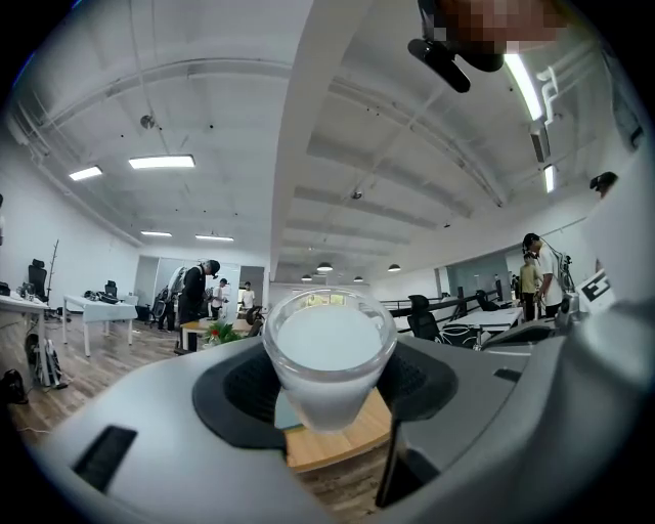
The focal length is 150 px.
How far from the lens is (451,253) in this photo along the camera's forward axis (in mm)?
5436

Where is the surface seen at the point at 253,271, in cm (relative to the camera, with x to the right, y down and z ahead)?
(-285.8, 46.9, 569.4)

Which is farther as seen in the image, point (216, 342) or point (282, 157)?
point (282, 157)

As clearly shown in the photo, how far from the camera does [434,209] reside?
4.39 metres

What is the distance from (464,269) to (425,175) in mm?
5914

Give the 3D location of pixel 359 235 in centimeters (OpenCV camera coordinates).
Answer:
(129.3, -93.5, 593.2)

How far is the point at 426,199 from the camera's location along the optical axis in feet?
12.97

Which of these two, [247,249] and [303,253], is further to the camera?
[303,253]

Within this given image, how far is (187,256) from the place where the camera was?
4.69 metres

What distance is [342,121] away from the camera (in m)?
2.02

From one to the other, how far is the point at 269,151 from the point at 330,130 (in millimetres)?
1235

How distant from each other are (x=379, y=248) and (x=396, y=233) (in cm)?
131.1

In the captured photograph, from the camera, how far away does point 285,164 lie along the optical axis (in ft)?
3.64

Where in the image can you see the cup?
[329,353]

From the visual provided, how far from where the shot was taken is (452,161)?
219.1 centimetres

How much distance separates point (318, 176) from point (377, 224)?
121.18 inches

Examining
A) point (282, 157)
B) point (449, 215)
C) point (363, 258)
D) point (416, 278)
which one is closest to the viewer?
point (282, 157)

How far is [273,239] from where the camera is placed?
8.802ft
